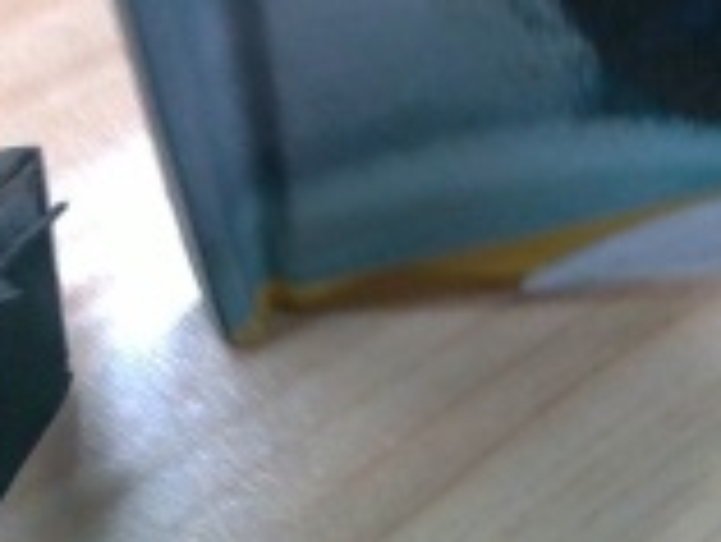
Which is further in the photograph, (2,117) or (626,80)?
(2,117)

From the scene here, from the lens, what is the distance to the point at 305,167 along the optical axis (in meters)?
0.09

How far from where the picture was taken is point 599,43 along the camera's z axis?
8.2 centimetres

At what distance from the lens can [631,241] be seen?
10.8 cm

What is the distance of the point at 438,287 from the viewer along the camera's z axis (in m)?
0.11

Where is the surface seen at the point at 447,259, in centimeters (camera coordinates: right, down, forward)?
(0.9, -0.1, 10.5)

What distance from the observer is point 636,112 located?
0.09 metres

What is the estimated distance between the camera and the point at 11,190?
85 millimetres

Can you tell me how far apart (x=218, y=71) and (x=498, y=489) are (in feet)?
0.17

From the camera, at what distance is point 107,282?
11.0 centimetres

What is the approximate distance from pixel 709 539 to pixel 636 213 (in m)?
0.04

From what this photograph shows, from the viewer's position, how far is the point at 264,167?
88 mm

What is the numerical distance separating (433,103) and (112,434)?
0.05 metres

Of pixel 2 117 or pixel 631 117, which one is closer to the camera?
pixel 631 117

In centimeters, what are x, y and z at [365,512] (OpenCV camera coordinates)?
(0.1, 2.4, 10.3)

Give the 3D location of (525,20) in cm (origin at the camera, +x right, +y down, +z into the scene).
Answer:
(1.3, -2.0, 7.9)

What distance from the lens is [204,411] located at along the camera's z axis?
10.5 centimetres

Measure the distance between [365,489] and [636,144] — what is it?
0.145ft

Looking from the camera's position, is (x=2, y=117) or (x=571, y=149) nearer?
(x=571, y=149)

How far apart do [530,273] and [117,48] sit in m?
0.06
